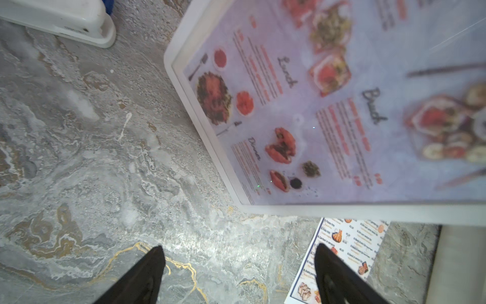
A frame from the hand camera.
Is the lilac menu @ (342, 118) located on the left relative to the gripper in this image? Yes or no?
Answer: No
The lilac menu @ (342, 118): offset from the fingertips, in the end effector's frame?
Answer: 54 millimeters to the right; 64 millimeters up; 26 millimeters forward
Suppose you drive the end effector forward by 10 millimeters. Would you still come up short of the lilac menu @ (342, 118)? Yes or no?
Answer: Yes
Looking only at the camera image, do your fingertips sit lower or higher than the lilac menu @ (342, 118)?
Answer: Lower
